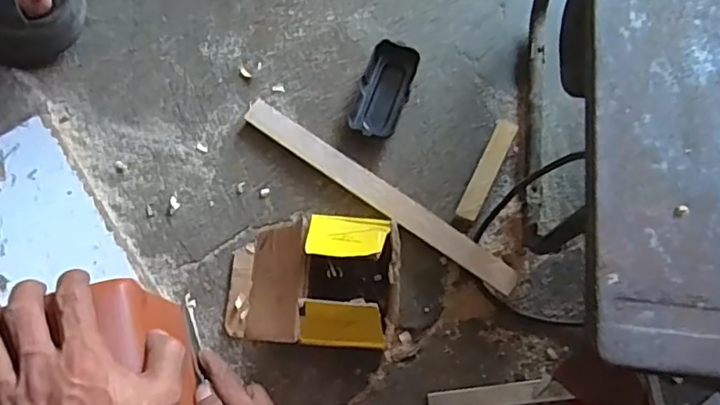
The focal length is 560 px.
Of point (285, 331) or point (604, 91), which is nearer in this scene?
point (604, 91)

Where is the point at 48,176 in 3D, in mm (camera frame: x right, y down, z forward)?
(-325, -27, 583)

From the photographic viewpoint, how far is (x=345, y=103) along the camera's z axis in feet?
2.001

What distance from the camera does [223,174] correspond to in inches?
23.44

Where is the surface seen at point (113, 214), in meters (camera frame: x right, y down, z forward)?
(-0.259, 0.013, 0.588)

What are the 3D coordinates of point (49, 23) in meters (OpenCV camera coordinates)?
(-0.337, -0.193, 0.606)

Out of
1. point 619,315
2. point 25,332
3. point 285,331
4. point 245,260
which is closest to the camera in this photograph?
point 619,315

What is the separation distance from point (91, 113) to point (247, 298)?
28.2 cm

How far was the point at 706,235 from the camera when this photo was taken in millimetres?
317

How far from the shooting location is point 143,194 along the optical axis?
594 millimetres

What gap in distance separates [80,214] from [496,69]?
1.524ft

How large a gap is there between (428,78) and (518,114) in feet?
0.341

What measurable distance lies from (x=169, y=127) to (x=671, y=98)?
48.6cm

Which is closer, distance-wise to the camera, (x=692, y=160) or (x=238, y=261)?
(x=692, y=160)

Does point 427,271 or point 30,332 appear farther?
point 427,271

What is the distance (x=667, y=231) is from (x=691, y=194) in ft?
0.089

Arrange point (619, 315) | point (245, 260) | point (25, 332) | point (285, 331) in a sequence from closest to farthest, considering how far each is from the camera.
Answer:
point (619, 315), point (25, 332), point (285, 331), point (245, 260)

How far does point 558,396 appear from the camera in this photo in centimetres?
51.0

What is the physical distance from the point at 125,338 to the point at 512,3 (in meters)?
0.521

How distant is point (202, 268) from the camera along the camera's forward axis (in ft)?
1.875

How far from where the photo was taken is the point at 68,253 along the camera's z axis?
0.562 m

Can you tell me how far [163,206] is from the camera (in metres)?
0.590

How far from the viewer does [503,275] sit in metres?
0.533
